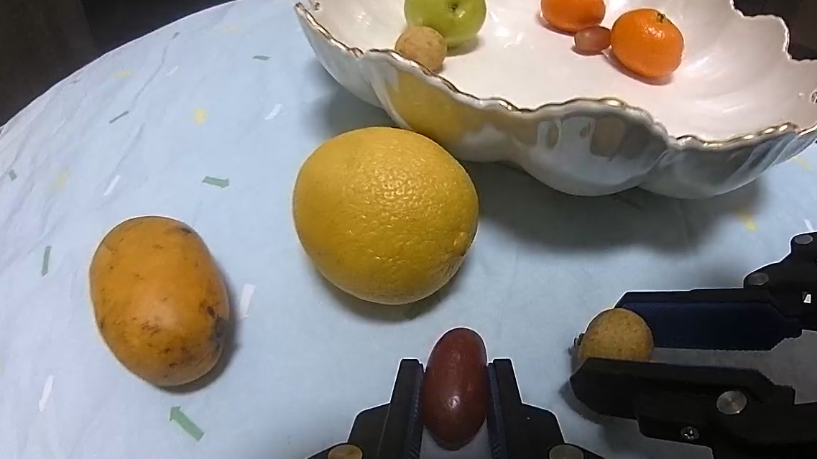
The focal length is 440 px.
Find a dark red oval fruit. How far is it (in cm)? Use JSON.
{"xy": [455, 391], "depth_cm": 10.9}
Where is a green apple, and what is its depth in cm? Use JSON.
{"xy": [446, 6], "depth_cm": 21.5}
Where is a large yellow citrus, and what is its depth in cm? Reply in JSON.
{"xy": [385, 215], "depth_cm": 11.6}
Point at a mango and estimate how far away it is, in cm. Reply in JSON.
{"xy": [159, 301], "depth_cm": 10.7}
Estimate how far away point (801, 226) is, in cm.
18.1
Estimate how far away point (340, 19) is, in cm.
18.9
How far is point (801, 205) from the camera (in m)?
0.190
